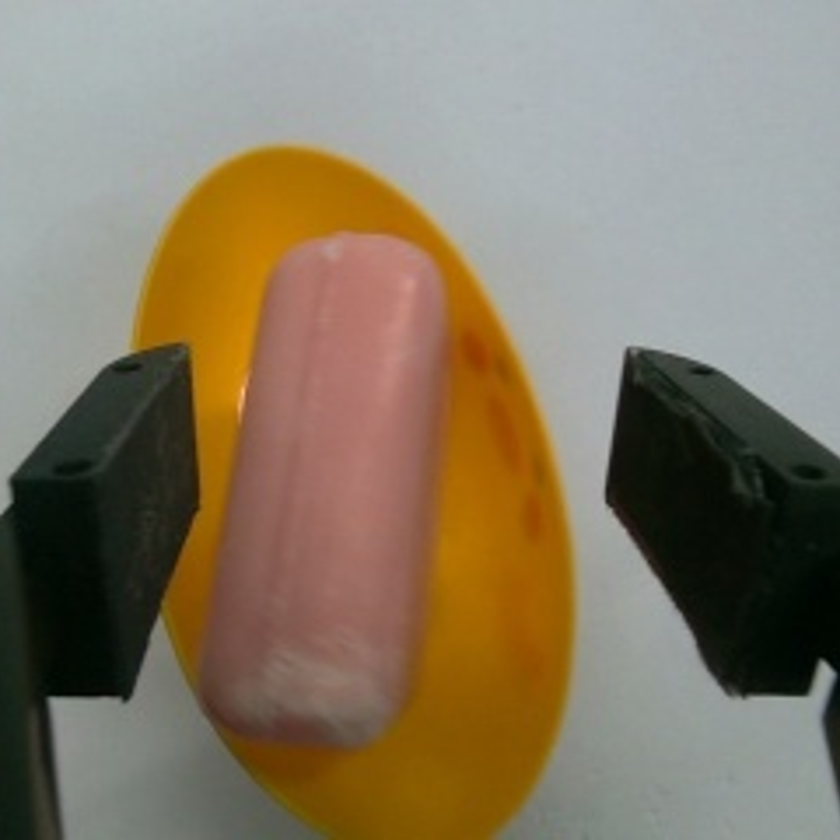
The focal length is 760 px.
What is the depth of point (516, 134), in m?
0.214
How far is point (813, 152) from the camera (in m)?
0.218
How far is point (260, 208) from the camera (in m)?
0.153
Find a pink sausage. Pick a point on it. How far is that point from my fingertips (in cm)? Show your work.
Where the fingertips would meet: pixel (390, 387), depth ≈ 10.8 cm
Pink sausage: pixel (334, 509), depth ≈ 12.5 cm
Ahead = object depth - fingertip depth = 12.5 - 10.8 = 1.7 cm
Right of the fingertips ≈ -0.9 cm
Down from the fingertips ≈ 1.9 cm
Total distance = √(ahead² + right² + down²) = √(1.7² + (-0.9)² + 1.9²) = 2.7 cm
